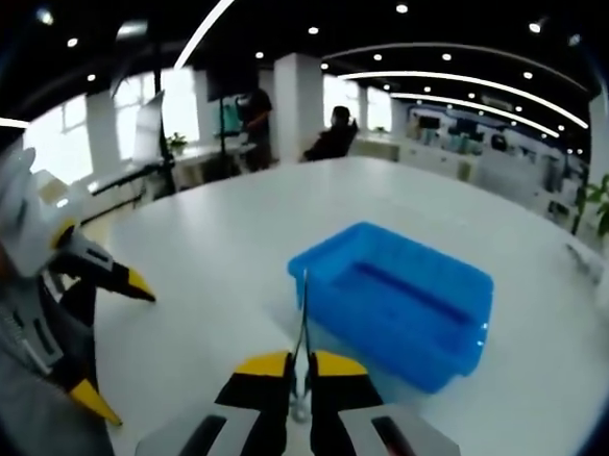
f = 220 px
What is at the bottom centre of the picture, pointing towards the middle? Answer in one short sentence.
It is a gripper with yellow and black fingers.
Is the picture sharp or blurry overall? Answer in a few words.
Rather soft and blurry
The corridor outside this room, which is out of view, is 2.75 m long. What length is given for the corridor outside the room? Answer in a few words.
2.75 m
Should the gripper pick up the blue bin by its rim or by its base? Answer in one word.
Rim
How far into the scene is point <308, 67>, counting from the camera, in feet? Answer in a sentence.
The z-distance from the camera to point <308, 67> is 11.0 feet.
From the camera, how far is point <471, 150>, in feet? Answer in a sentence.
Point <471, 150> sits 12.4 feet from the camera.
